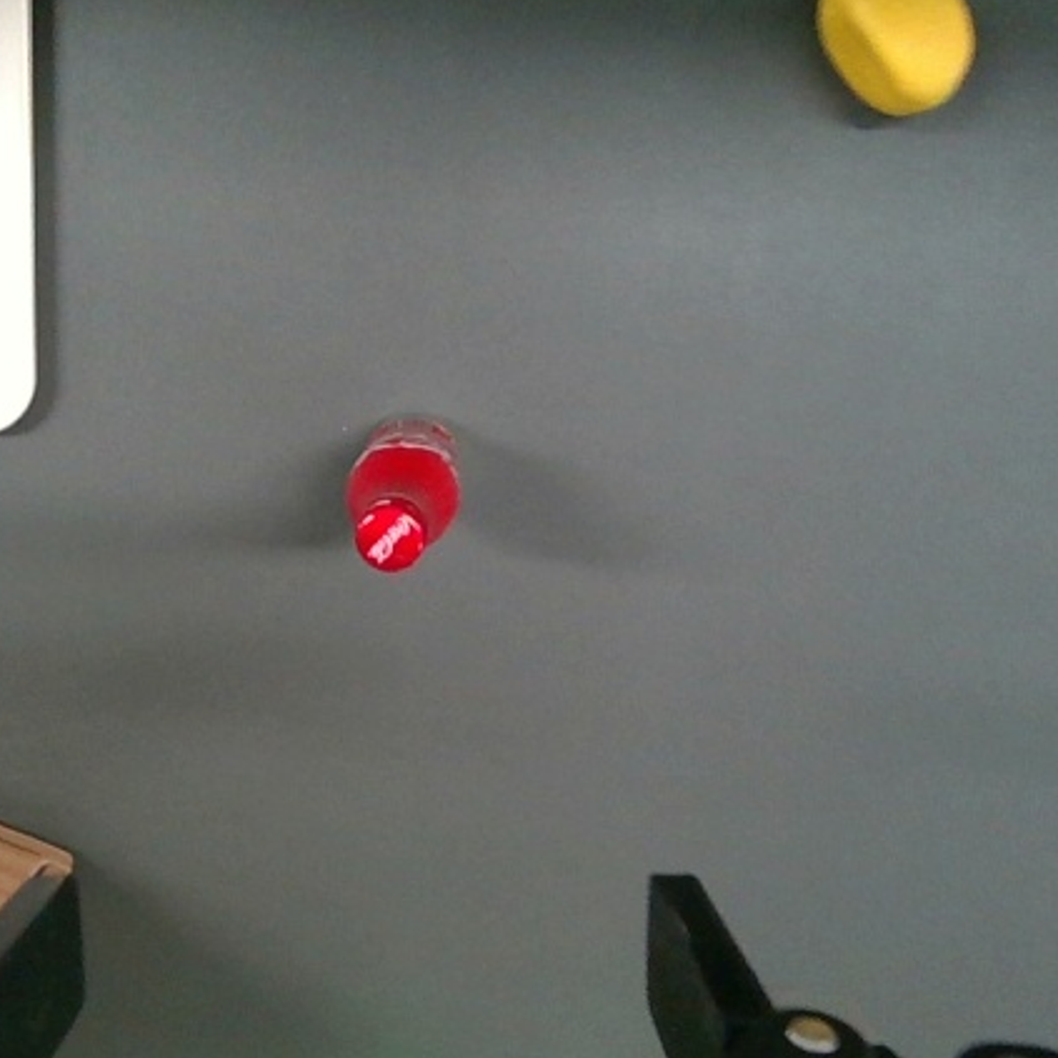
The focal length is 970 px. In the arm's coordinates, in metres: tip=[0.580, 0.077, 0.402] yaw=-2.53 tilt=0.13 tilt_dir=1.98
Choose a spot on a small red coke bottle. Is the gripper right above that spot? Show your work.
Small red coke bottle: pixel (406, 478)
Going straight down, the gripper lands at: (407, 546)
Offset right in the picture ~ -0.001 m
Offset up in the picture ~ 0.020 m
Picture right, in the arm's axes = (cos(yaw), sin(yaw)) = (cos(-2.53), sin(-2.53)) = (-0.819, -0.574)
Picture up, in the arm's axes = (-sin(yaw), cos(yaw)) = (0.574, -0.819)
Move = offset right * picture right + offset up * picture up = -0.001 * (-0.819, -0.574) + 0.020 * (0.574, -0.819) = (0.012, -0.016) m
New position = tip + move = (0.580, 0.077) + (0.012, -0.016) = (0.592, 0.061) m
Distance to move = sqrt(0.012**2 + (-0.016)**2) = 0.02000 m
Lined up (within 0.02 m)? 0.02000 >= 0.02, so no
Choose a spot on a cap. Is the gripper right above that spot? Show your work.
Cap: pixel (388, 534)
Going straight down, the gripper lands at: (407, 546)
Offset right in the picture ~ -0.006 m
Offset up in the picture ~ 0.005 m
Picture right, in the arm's axes = (cos(yaw), sin(yaw)) = (cos(-2.53), sin(-2.53)) = (-0.819, -0.574)
Picture up, in the arm's axes = (-sin(yaw), cos(yaw)) = (0.574, -0.819)
Move = offset right * picture right + offset up * picture up = -0.006 * (-0.819, -0.574) + 0.005 * (0.574, -0.819) = (0.008, -0.001) m
New position = tip + move = (0.580, 0.077) + (0.008, -0.001) = (0.588, 0.076) m
Distance to move = sqrt(0.008**2 + (-0.001)**2) = 0.008 m
Lined up (within 0.02 m)? 0.008 < 0.02, so yes
